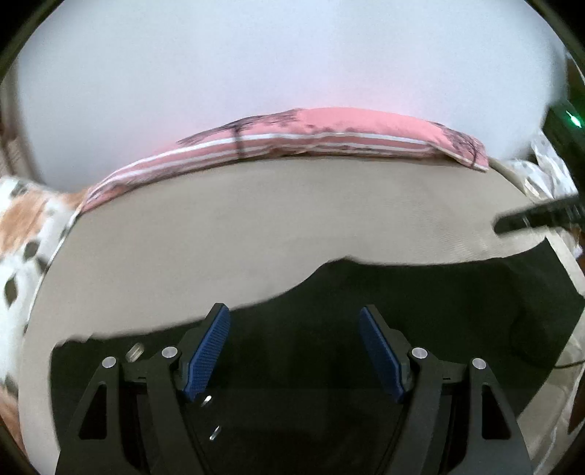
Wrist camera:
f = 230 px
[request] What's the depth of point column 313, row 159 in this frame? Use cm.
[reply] 40.1 cm
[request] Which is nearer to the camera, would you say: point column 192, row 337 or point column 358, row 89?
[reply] Point column 192, row 337
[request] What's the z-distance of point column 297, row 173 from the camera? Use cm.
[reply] 36.5 cm
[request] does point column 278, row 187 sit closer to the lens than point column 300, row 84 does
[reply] Yes
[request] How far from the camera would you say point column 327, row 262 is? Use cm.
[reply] 23.8 cm
